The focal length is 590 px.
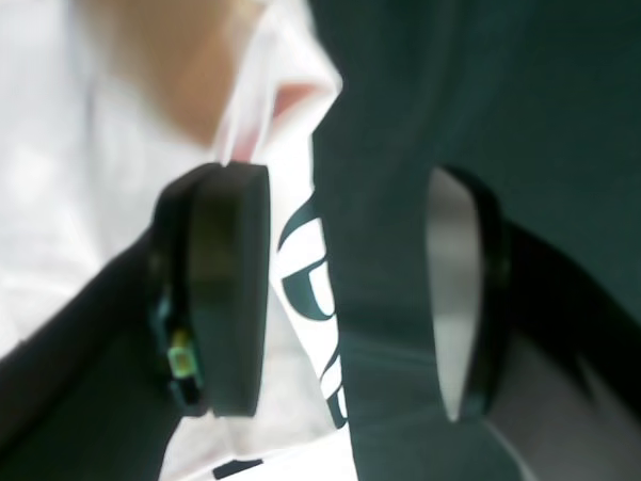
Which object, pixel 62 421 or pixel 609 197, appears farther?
pixel 609 197

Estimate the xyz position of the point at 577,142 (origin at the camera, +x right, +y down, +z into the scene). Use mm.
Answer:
(109, -41, 245)

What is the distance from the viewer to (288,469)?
0.279 m

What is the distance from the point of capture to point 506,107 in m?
0.224

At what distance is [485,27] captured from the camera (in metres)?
0.204

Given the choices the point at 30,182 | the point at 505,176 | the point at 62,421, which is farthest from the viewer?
the point at 505,176

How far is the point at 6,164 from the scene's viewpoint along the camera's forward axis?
0.168 m

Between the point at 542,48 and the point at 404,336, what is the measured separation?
0.130 m

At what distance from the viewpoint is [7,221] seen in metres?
0.177

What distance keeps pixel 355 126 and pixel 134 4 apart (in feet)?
0.266

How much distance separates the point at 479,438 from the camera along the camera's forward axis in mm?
320

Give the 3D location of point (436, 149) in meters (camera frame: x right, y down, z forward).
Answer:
(0.044, -0.034, 0.222)

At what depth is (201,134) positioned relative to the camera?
0.583 ft

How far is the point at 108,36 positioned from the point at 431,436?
0.794 ft

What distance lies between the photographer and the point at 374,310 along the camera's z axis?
0.247 m

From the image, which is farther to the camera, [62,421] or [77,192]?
[77,192]

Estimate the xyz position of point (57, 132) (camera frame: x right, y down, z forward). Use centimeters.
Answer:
(-7.4, -3.0, 16.9)

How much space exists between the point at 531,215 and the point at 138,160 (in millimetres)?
167

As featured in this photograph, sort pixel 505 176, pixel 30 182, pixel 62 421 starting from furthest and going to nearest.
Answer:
1. pixel 505 176
2. pixel 30 182
3. pixel 62 421

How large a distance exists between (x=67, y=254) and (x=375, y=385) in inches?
5.79

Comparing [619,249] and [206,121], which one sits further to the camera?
[619,249]

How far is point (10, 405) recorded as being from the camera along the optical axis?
0.062 meters

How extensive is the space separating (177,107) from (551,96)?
14.5cm
